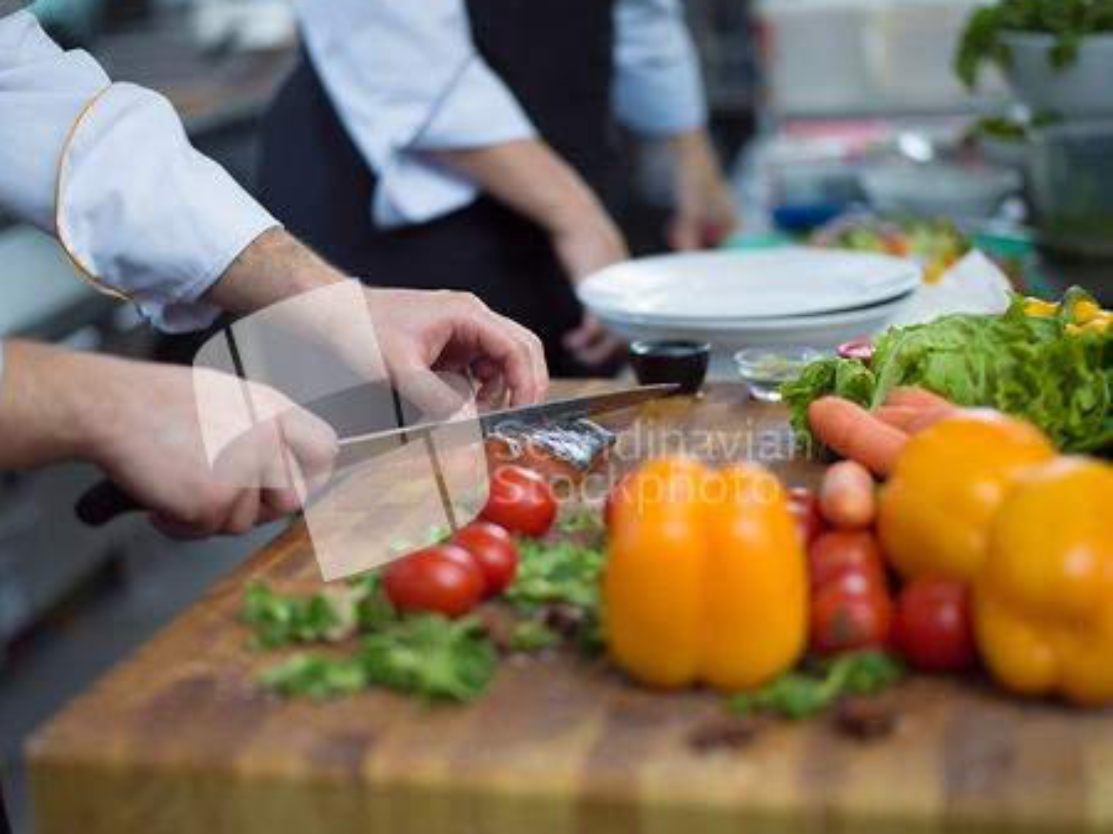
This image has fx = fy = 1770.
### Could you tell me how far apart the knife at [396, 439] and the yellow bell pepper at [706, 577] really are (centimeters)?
26.4 cm

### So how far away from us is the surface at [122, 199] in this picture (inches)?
40.7 in

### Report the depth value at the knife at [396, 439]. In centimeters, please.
96.9 cm

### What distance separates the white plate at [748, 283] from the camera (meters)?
1.323 m

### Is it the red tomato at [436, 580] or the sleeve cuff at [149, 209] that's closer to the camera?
the red tomato

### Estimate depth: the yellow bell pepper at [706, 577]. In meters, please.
0.756 m

